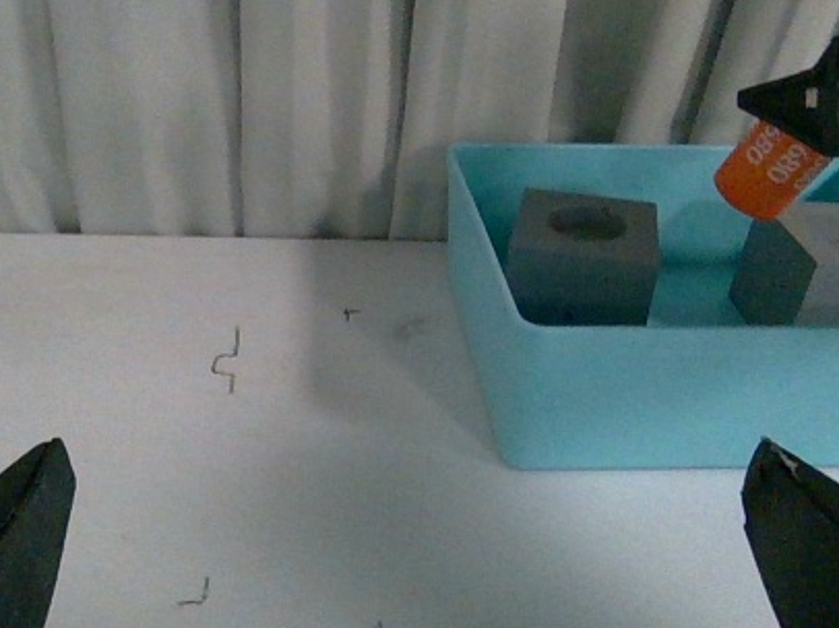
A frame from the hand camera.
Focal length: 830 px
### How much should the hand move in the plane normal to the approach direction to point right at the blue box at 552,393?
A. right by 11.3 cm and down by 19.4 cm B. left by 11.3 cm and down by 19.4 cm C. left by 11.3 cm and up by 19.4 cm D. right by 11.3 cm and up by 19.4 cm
A. right by 11.3 cm and down by 19.4 cm

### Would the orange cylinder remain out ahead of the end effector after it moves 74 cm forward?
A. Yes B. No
B. No

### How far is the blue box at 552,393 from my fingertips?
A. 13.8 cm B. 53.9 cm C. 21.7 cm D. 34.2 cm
D. 34.2 cm

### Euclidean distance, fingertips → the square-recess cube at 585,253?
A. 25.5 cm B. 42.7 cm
B. 42.7 cm

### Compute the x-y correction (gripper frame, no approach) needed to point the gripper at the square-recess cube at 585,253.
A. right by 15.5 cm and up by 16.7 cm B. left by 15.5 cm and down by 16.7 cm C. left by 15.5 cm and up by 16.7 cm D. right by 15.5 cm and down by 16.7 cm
D. right by 15.5 cm and down by 16.7 cm

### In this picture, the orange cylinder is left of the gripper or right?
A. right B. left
A. right

